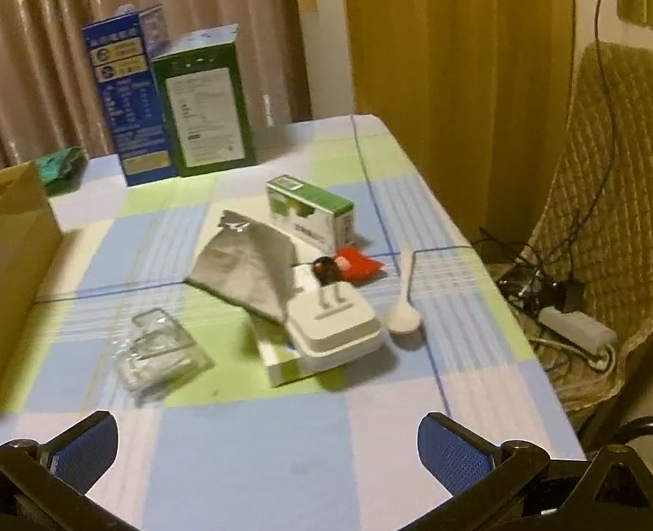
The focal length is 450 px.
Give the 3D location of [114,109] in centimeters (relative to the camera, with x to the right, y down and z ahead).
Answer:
(-31.9, -24.8, 62.9)

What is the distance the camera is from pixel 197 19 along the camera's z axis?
140.2 cm

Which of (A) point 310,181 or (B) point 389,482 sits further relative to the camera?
(A) point 310,181

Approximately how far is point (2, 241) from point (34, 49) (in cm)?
138.5

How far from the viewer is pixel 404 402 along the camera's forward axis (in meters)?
0.340

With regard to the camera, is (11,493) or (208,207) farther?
(208,207)

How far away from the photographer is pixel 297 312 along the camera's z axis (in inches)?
13.89

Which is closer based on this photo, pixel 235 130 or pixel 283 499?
pixel 283 499

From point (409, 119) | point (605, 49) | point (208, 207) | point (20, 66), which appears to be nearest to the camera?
point (208, 207)

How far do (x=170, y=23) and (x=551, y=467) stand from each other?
1708 millimetres

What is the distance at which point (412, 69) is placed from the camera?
83.0 cm

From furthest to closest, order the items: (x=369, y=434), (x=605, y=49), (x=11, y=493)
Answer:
(x=605, y=49) → (x=369, y=434) → (x=11, y=493)

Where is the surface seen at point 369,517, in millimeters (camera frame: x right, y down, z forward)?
(32, 161, 266)

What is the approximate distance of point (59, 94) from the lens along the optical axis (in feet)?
4.786

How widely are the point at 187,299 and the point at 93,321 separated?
0.108 meters

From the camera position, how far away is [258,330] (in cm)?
38.1

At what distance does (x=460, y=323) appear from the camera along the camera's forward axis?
407mm

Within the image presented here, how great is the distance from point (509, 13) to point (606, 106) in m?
0.265

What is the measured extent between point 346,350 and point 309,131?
57.2 cm

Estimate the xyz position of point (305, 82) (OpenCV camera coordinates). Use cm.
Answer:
(-6.0, -66.9, 158.8)

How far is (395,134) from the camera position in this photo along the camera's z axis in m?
0.904

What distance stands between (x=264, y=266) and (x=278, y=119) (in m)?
1.370

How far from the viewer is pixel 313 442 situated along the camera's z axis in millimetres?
318
